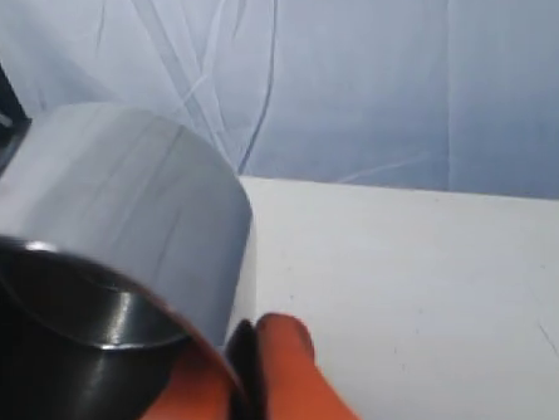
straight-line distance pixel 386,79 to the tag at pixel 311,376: Not visible.
pixel 524,269 depth value: 47.0 cm.
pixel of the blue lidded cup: Not found.
camera distance the white cloth backdrop at pixel 417,49 minus pixel 88,382: 40.8 cm.
pixel 364,323 z distance from camera: 45.5 cm.
